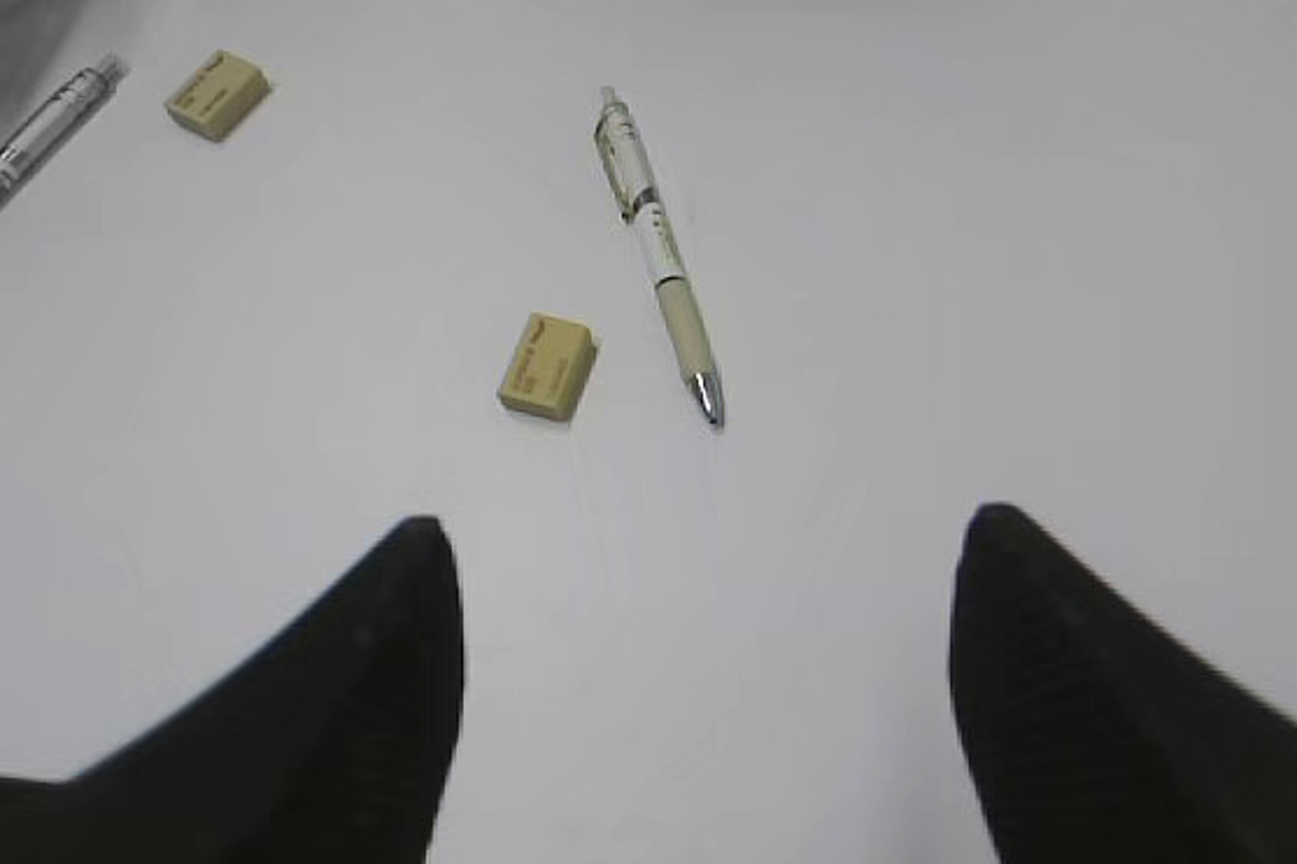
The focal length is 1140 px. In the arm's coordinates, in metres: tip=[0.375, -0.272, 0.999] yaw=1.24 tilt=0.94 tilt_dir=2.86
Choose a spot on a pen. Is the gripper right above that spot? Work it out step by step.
Pen: pixel (660, 264)
Where the gripper would land: (753, 849)
Offset right in the image: about -0.026 m
Offset up in the image: about 0.186 m
Image right, in the arm's axes = (cos(yaw), sin(yaw)) = (cos(1.24), sin(1.24)) = (0.325, 0.946)
Image up, in the arm's axes = (-sin(yaw), cos(yaw)) = (-0.946, 0.325)
Move = offset right * image right + offset up * image up = -0.026 * (0.325, 0.946) + 0.186 * (-0.946, 0.325) = (-0.184, 0.036) m
Goal = tip + move = (0.375, -0.272) + (-0.184, 0.036) = (0.191, -0.236) m
Distance to move = sqrt((-0.184)^2 + 0.036^2) = 0.187 m
Lined up (within 0.02 m)? 0.187 >= 0.02, so no
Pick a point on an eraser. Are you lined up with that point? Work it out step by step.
Eraser: pixel (548, 364)
Where the gripper would land: (753, 849)
Offset right in the image: about -0.061 m
Offset up in the image: about 0.145 m
Image right, in the arm's axes = (cos(yaw), sin(yaw)) = (cos(1.24), sin(1.24)) = (0.325, 0.946)
Image up, in the arm's axes = (-sin(yaw), cos(yaw)) = (-0.946, 0.325)
Move = offset right * image right + offset up * image up = -0.061 * (0.325, 0.946) + 0.145 * (-0.946, 0.325) = (-0.157, -0.011) m
Goal = tip + move = (0.375, -0.272) + (-0.157, -0.011) = (0.218, -0.283) m
Distance to move = sqrt((-0.157)^2 + (-0.011)^2) = 0.157 m
Lined up (within 0.02 m)? 0.157 >= 0.02, so no
